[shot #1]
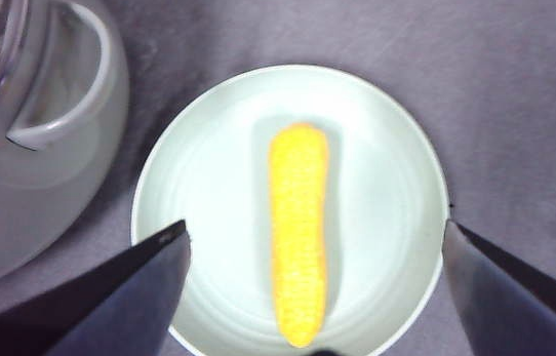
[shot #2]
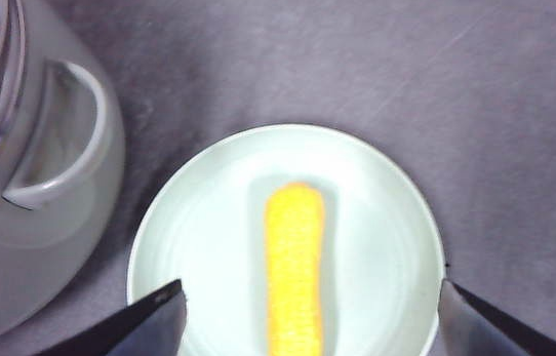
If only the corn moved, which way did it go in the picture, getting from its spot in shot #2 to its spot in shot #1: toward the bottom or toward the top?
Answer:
Toward the top.
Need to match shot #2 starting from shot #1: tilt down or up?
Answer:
Up.
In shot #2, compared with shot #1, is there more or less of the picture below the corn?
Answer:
Less.
